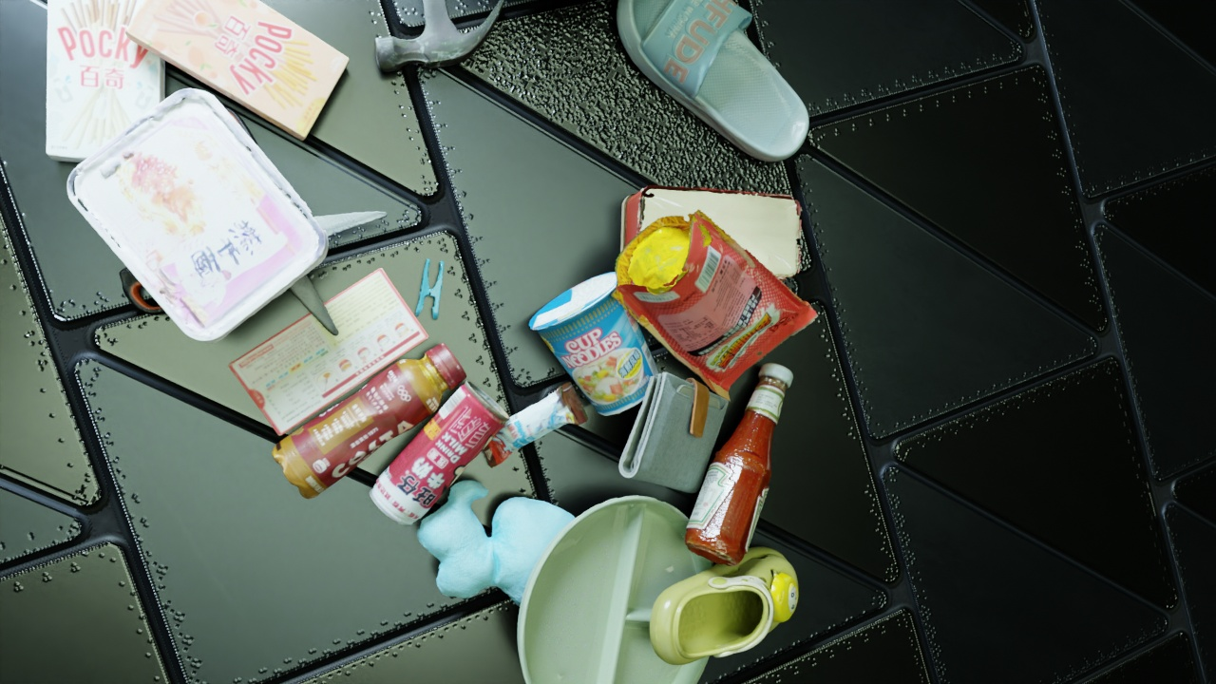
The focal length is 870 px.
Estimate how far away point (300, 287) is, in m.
0.744
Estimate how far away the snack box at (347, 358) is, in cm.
77.9
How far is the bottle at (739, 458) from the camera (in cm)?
86.3
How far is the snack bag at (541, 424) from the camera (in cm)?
82.1
